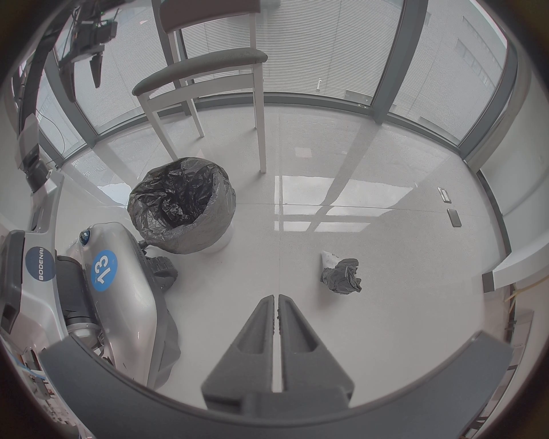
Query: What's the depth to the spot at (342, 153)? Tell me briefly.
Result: Approximately 27.8 in.
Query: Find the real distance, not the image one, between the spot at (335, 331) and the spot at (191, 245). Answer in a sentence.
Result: It's about 19.0 in.
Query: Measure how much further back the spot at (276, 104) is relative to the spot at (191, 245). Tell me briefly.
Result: Something like 25.3 in.
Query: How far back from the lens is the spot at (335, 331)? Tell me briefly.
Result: Roughly 14.8 in.
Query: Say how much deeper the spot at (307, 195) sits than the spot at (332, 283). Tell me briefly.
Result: Roughly 9.5 in.
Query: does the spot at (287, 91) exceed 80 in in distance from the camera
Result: No
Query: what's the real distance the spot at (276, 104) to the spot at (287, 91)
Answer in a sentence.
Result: The distance is about 5.4 in.
